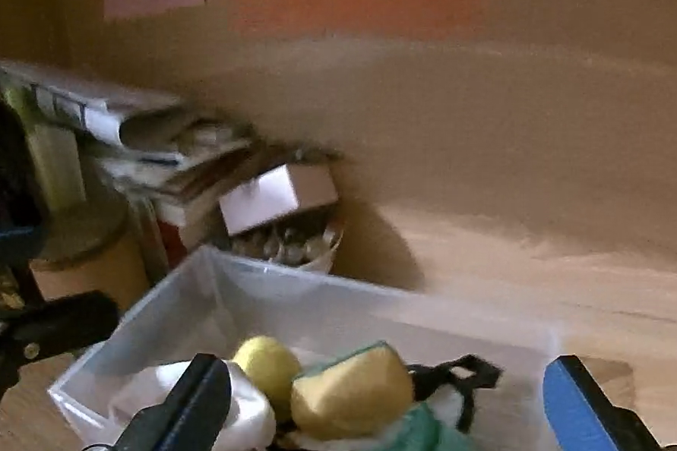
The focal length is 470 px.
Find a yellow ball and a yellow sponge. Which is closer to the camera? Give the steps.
Yellow ball: at (264, 357), depth ~ 27.8 cm
Yellow sponge: at (361, 392), depth ~ 22.3 cm
Compare the depths: 22.3 < 27.8
Closer to the camera: yellow sponge
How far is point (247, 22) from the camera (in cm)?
35.3
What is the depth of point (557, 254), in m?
0.362
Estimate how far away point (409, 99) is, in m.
0.344
